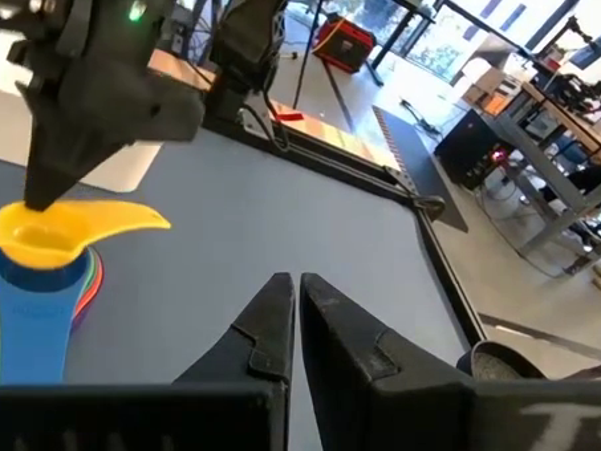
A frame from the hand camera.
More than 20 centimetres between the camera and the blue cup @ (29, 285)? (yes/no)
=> Yes.
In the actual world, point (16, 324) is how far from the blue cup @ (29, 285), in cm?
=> It's about 2.5 centimetres.
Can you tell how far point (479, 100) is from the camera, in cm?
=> Depth: 431.3 centimetres.
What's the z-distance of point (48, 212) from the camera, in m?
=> Somewhere near 0.248 metres.
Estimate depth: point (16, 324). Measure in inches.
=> Somewhere near 9.1 inches.
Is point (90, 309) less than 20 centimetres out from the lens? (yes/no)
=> No.
